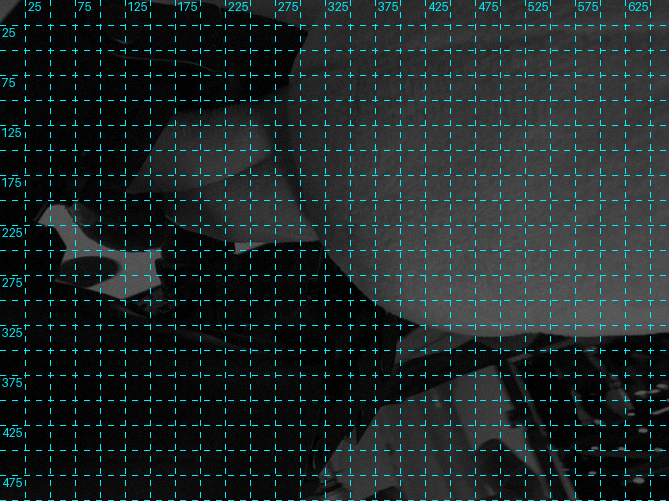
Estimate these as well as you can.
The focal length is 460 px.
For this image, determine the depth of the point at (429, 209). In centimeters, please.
about 7.0 cm
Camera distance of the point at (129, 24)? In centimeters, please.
about 6.6 cm
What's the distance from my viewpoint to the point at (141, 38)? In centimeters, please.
about 6.7 cm
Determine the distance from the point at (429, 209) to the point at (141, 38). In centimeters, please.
about 5.0 cm
